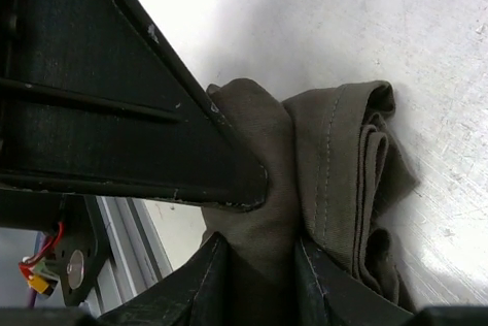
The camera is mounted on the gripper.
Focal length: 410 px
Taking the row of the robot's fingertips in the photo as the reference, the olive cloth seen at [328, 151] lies above it.
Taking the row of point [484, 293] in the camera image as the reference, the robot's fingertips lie above it.
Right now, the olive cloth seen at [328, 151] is 0.042 meters from the gripper tips.
